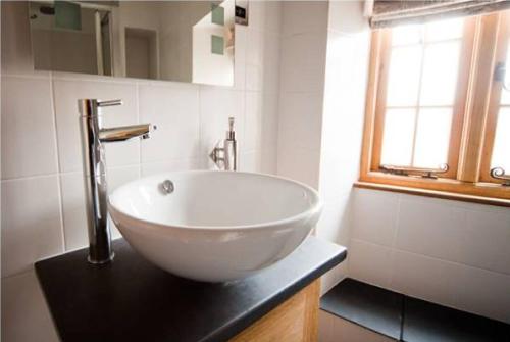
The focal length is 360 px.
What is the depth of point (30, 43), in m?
0.715
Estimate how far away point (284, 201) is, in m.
0.819
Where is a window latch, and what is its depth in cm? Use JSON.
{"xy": [415, 171], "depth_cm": 143.2}
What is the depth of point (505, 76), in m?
1.222
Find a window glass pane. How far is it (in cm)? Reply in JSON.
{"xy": [440, 74], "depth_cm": 135.6}
